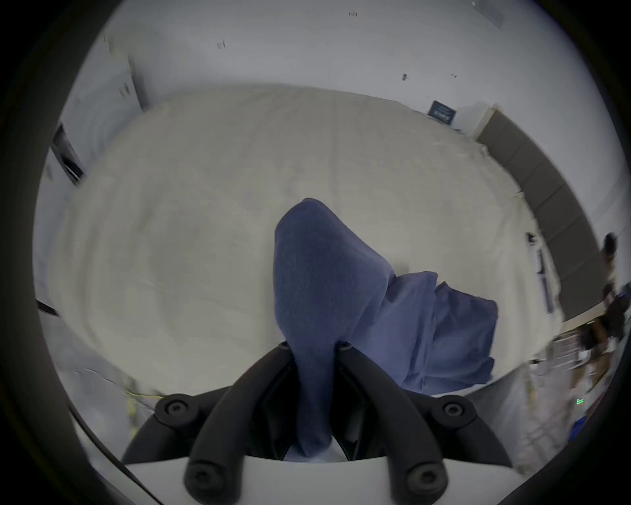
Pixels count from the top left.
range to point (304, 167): 35 cm.
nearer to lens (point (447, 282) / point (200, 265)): Point (200, 265).
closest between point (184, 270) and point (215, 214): Point (184, 270).
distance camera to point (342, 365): 7 cm.
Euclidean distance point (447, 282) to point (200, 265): 42 cm.
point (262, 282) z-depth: 25 cm.
